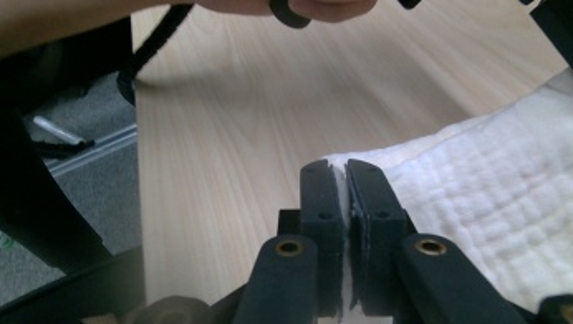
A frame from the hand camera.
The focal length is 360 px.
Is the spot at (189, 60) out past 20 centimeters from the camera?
yes
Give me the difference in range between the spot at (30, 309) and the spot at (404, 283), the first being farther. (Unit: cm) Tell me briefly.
Looks like 30.3 centimeters.
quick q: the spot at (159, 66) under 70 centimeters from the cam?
yes
